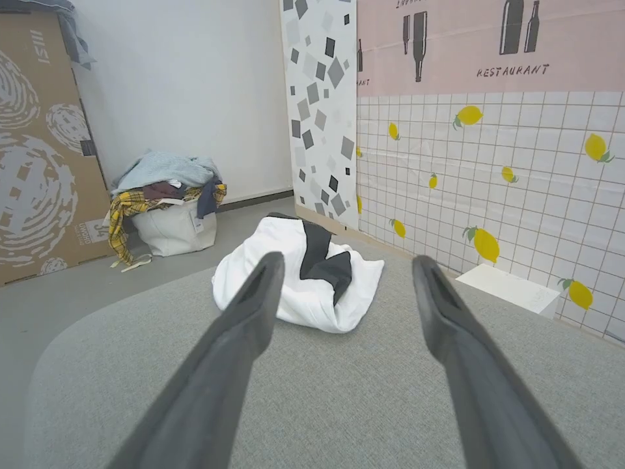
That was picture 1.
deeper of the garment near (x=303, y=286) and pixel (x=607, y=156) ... Pixel (x=607, y=156)
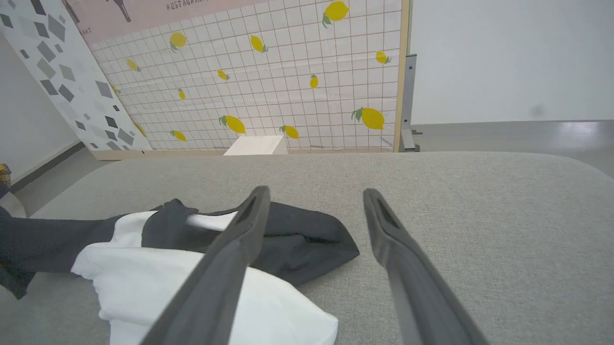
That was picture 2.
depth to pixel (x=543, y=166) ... 34.2 cm
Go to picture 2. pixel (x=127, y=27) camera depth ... 87.6 cm
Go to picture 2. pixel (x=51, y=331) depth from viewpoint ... 25.2 cm
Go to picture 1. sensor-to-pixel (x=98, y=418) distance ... 30.2 cm
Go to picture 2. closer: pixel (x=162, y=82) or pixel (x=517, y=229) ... Pixel (x=517, y=229)
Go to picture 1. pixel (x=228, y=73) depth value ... 177.0 cm
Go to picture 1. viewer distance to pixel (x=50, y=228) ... 139.0 cm
